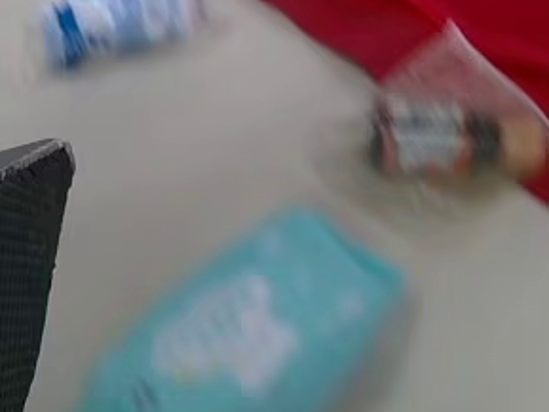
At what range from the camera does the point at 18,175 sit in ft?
0.275

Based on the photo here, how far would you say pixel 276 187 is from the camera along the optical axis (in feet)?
0.890

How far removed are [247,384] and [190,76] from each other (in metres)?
0.158

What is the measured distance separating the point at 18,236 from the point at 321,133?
0.216 meters

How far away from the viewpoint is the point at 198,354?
19.7 centimetres

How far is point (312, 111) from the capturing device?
300mm

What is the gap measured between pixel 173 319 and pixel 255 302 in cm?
2.3

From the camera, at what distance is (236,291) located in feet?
0.695

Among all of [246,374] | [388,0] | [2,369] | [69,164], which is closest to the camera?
[2,369]

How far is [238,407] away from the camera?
0.628 feet

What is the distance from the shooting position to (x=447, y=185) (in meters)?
0.271

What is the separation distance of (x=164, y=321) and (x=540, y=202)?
0.144 meters

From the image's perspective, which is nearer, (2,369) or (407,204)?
(2,369)

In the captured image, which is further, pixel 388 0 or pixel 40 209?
pixel 388 0

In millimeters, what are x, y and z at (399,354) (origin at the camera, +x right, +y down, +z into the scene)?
(37, 44, 228)

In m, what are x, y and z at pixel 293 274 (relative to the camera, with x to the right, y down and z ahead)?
(0.005, 0.019, 0.216)

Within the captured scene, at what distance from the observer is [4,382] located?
0.252 feet

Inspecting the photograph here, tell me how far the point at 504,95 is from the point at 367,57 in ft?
0.208

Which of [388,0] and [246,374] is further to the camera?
[388,0]

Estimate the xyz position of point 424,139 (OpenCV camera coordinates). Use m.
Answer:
(0.053, -0.024, 0.264)

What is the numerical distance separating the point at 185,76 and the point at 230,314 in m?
0.138

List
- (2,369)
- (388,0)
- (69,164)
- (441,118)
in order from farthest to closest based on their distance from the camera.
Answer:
1. (388,0)
2. (441,118)
3. (69,164)
4. (2,369)

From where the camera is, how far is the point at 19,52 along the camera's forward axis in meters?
0.321
